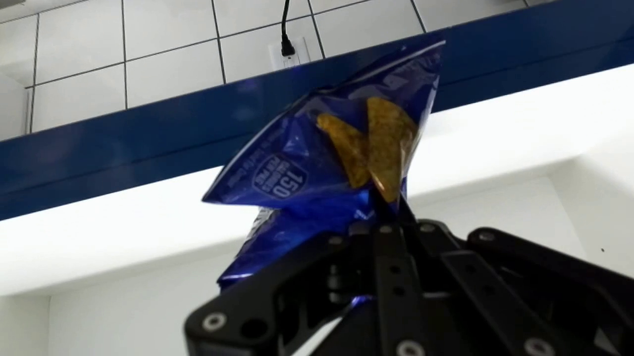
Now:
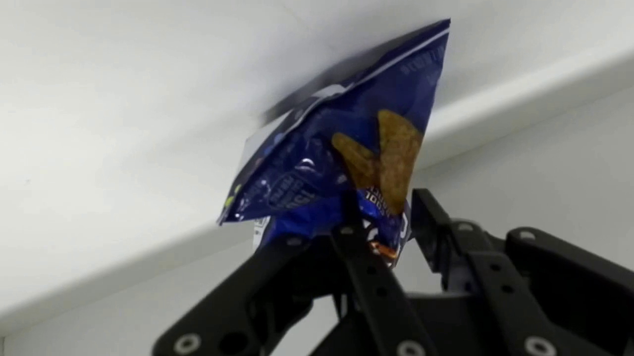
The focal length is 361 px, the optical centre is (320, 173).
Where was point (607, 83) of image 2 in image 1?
[471, 189]
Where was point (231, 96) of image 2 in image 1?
hidden
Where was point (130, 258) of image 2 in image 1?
[172, 254]
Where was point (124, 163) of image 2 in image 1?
[212, 213]
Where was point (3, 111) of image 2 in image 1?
[188, 198]
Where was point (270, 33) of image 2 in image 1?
hidden
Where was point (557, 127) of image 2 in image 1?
[445, 208]
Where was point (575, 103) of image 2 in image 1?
[455, 196]
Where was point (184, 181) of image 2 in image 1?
[232, 220]
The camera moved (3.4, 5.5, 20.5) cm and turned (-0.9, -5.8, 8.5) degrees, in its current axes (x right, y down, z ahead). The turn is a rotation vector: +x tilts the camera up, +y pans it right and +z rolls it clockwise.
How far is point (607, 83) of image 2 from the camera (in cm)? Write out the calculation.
Match in image 1: (471, 189)
Lens distortion: small
Corrected for the turn = (471, 189) rotated by (0.9, 5.8, -8.5) degrees = (516, 158)
Disparity in x = 516 - 607 = -91 px
Pixels from centre = 516 - 320 = 196 px
Depth = (focal length * move right - pixels from centre * move ahead) / disparity = (361 * 3.4 - 196 * 20.5) / (-91) = (1227.4 - 4018) / (-91) = -2790.6 / (-91) = 30.7 cm
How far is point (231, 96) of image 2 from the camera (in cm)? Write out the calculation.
Match in image 1: hidden, so can't triangulate
Depth by eye ~ 16.7 cm
